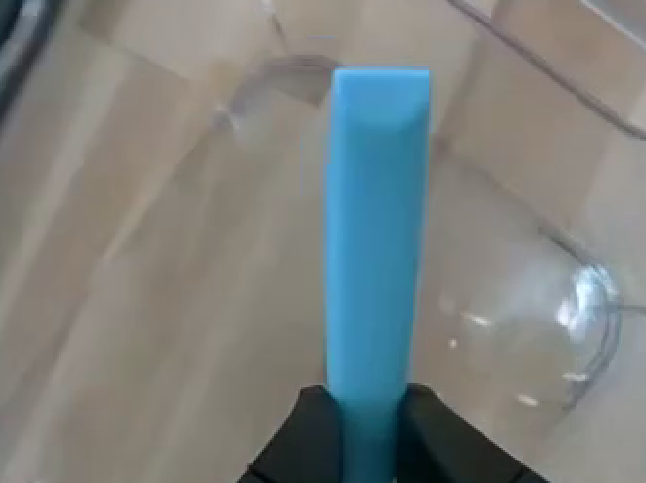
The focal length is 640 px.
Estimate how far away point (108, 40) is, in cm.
21.0
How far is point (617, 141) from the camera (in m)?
0.19
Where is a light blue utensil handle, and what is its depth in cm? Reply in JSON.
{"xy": [378, 98], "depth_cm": 9.0}
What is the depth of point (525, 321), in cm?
19.7
